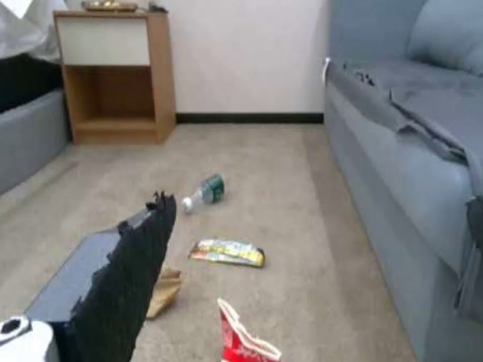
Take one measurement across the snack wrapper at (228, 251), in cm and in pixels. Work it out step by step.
Real size ≈ 19.8 cm
Edges: (192, 247), (264, 256)
Size in the image = sqrt((264 - 192)^2 + (256 - 247)^2) = 73 px
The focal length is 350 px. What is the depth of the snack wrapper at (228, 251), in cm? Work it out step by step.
Distance from the camera = focal length * real size / size in the image = 350 * 19.8 / 73 = 94.9 cm
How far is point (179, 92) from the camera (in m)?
1.92
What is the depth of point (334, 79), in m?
1.40
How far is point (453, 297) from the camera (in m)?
0.59
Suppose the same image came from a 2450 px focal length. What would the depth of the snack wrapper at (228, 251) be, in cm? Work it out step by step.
Distance from the camera = focal length * real size / size in the image = 2450 * 19.8 / 73 = 664.5 cm
